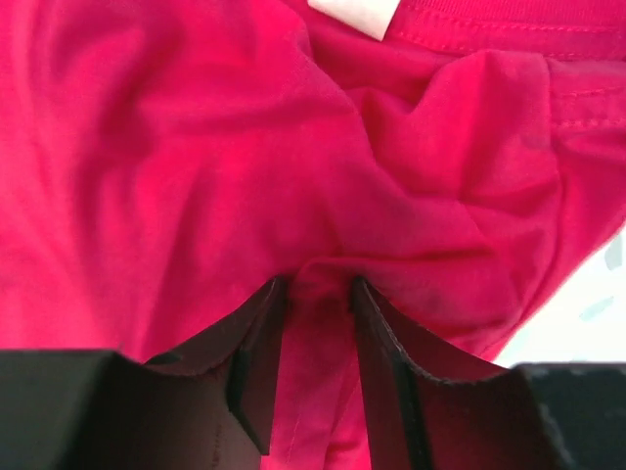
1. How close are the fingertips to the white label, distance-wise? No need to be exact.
Around 4 inches to the white label.
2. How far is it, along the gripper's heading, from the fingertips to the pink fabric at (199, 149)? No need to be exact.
About 1 inch along the axis.
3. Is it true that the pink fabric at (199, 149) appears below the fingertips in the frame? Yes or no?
No.
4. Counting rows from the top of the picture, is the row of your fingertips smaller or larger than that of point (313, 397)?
The row number is smaller for the fingertips.
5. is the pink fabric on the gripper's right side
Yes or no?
no
